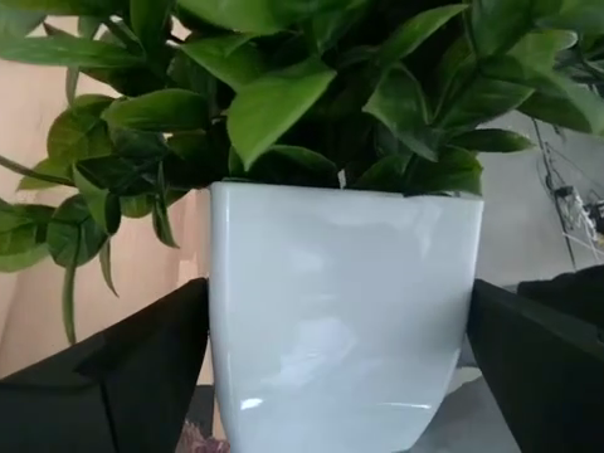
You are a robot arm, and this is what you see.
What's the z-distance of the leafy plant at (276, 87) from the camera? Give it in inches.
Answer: 3.5 in.
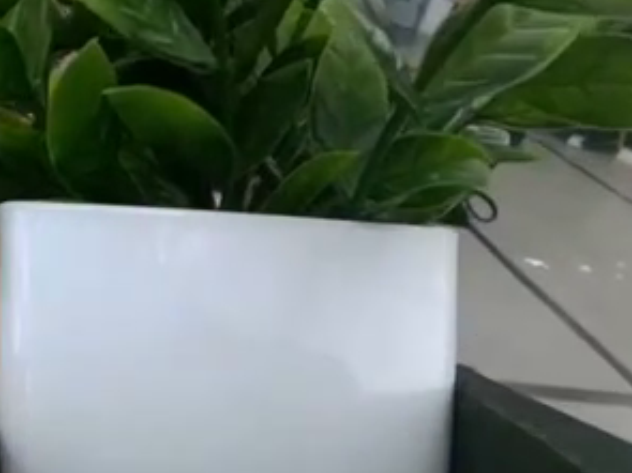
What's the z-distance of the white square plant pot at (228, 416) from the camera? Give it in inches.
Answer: 3.0 in.
